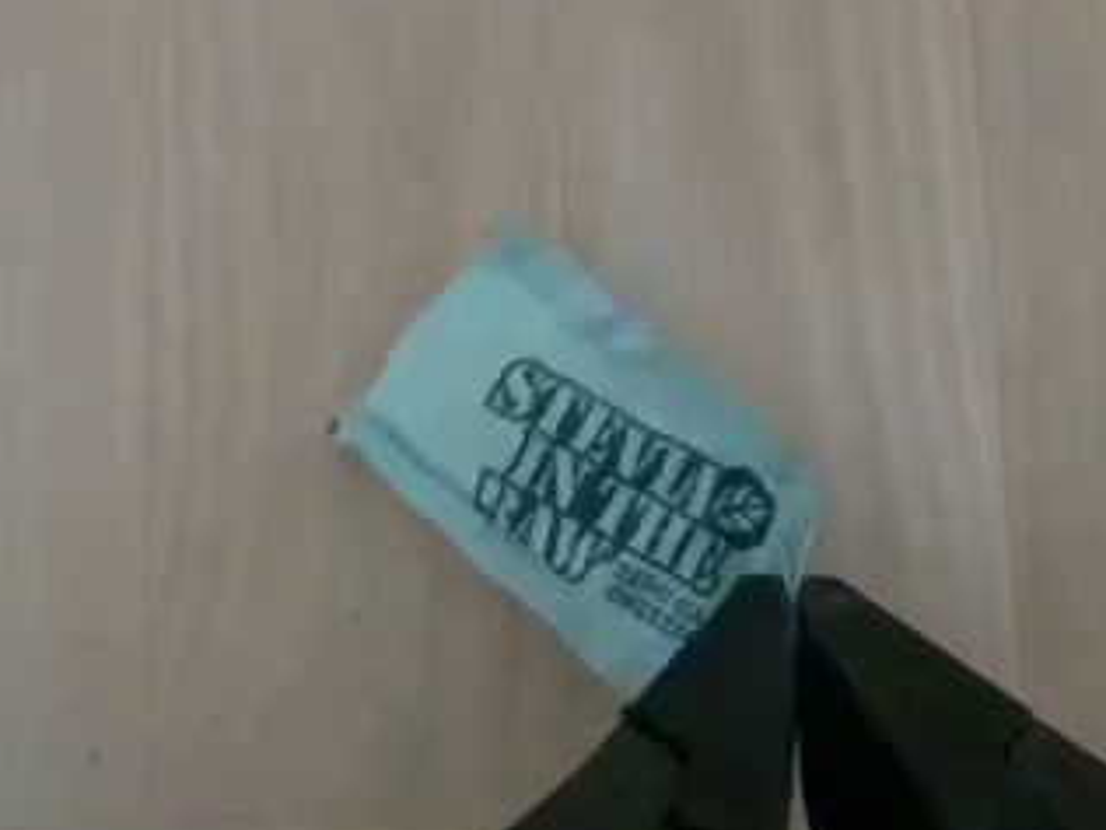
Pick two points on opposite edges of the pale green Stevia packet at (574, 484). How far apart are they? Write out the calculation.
True size ≈ 3.1 cm
Opposite edges: (493, 575), (685, 362)
Apparent size = √((685 − 493)² + (575 − 362)²) = 287 px
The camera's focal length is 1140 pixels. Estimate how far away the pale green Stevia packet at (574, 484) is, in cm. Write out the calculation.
Distance = focal length × true size / apparent size = 1140 × 3.1 / 287 = 12.3 cm
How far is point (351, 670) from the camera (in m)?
0.122
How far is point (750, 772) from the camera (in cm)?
6.7
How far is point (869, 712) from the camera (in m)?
0.078
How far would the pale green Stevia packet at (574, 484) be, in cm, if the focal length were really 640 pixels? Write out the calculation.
Distance = focal length × true size / apparent size = 640 × 3.1 / 287 = 6.9 cm
